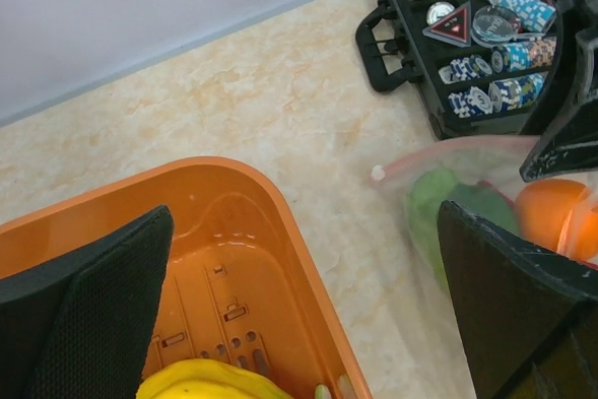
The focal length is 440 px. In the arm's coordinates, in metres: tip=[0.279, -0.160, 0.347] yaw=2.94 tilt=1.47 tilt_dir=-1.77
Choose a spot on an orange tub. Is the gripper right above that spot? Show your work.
Orange tub: pixel (248, 315)
Where the gripper would land: (325, 327)
Gap right in the picture ≈ -0.081 m
Gap up in the picture ≈ 0.048 m
Picture right, in the arm's axes = (cos(yaw), sin(yaw)) = (cos(2.94), sin(2.94)) = (-0.980, 0.200)
Picture up, in the arm's axes = (-sin(yaw), cos(yaw)) = (-0.200, -0.980)
Move = gap right · picture right + gap up · picture up = -0.081 · (-0.980, 0.200) + 0.048 · (-0.200, -0.980) = (0.070, -0.063) m
Goal = tip + move = (0.279, -0.160) + (0.070, -0.063) = (0.349, -0.223) m
Length of the move = √(0.070² + (-0.063)²) = 0.094 m
Lined up (within 0.02 m)? 0.094 ≥ 0.02, so no
